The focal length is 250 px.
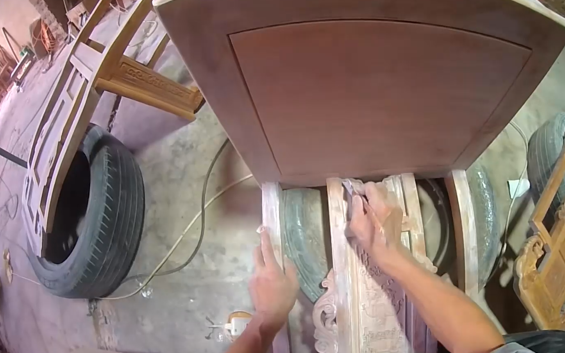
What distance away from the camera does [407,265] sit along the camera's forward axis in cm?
32.0

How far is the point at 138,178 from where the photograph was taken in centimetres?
72.0

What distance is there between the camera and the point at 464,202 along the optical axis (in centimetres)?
40.2

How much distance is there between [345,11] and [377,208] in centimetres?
28.4

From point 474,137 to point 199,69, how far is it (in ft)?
1.357

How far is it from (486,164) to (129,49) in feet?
5.469

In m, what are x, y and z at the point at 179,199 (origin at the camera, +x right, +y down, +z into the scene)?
(-0.322, 0.067, 0.734)

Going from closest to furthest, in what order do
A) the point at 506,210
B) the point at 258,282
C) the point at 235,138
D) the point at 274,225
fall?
1. the point at 235,138
2. the point at 258,282
3. the point at 274,225
4. the point at 506,210

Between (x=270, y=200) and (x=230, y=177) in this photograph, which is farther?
(x=230, y=177)

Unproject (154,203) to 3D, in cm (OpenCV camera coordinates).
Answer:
(-41.8, 7.9, 74.0)

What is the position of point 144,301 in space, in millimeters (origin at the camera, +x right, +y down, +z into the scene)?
(-449, 379, 637)

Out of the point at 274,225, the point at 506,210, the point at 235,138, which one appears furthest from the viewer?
the point at 506,210

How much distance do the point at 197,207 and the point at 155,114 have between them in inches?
17.03

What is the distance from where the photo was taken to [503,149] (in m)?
0.654

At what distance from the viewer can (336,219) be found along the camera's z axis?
441 millimetres

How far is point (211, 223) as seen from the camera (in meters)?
0.695

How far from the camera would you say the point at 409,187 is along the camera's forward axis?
1.436ft

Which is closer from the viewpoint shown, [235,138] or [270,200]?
[235,138]

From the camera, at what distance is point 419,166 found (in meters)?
0.434

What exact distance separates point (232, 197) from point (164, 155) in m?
0.301

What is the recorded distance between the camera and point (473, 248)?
1.220 feet

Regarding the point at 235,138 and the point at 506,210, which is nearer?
the point at 235,138

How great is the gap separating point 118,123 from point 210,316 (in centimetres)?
85.1
